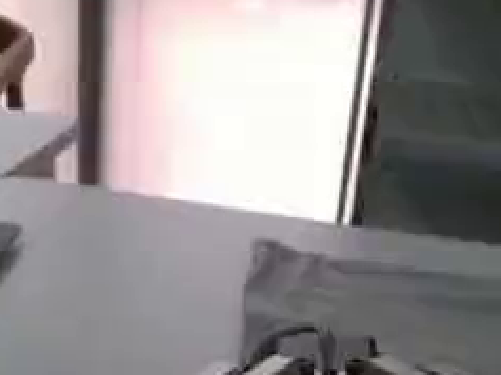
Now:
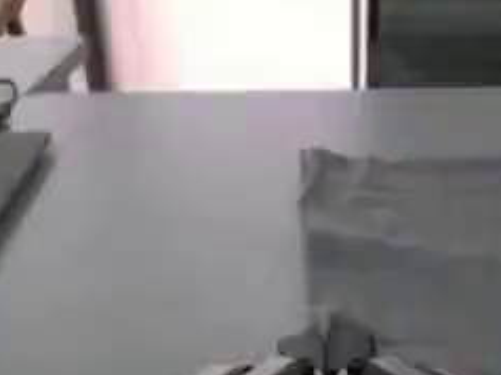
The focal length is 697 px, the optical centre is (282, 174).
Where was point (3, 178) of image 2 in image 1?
out of view
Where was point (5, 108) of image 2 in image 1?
out of view
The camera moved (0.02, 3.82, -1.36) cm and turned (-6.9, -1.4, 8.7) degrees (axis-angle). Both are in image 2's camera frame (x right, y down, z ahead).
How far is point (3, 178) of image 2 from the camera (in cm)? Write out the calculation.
Same point in image 1: out of view, so can't triangulate
Depth: about 48.5 cm
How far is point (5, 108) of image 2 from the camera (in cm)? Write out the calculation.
Same point in image 1: out of view, so can't triangulate
Depth: about 62.0 cm
